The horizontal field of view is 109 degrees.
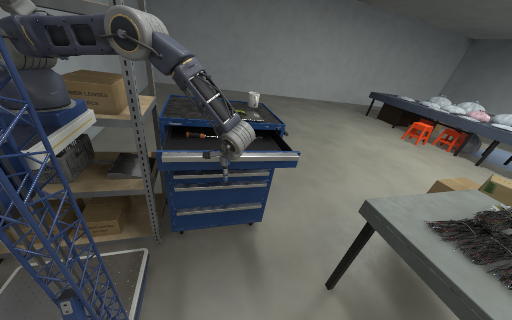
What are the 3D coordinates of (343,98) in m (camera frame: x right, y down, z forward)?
(3.680, -2.586, 7.780)

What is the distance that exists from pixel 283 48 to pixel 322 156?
4775 millimetres

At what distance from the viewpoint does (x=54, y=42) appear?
43.4 centimetres

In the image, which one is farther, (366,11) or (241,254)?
(366,11)

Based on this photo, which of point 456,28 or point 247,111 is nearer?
point 247,111

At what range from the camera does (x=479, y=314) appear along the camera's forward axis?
0.565m

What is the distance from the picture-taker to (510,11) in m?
4.786

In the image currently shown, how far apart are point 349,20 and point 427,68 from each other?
4.819m

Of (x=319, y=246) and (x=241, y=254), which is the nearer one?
(x=241, y=254)

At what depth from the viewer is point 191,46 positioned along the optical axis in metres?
5.442

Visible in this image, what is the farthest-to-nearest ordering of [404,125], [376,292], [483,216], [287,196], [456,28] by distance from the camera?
1. [456,28]
2. [404,125]
3. [287,196]
4. [376,292]
5. [483,216]

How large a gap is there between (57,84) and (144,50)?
14.76 inches

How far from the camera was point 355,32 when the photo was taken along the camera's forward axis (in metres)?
6.483

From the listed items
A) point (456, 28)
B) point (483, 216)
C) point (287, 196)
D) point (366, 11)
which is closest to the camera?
point (483, 216)

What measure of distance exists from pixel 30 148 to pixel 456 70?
13.288m

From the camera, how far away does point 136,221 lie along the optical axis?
4.499 ft

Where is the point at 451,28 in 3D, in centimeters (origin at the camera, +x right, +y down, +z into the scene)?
(749.9, -504.4, 709.6)

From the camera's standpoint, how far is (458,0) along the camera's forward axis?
470.9 centimetres

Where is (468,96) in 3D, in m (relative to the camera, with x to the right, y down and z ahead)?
(9.341, -2.791, 8.131)

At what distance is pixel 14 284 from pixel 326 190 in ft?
8.031

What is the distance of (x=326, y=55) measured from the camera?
6.638 m

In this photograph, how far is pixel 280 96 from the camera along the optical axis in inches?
270.35

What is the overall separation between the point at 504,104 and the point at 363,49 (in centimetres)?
598.9
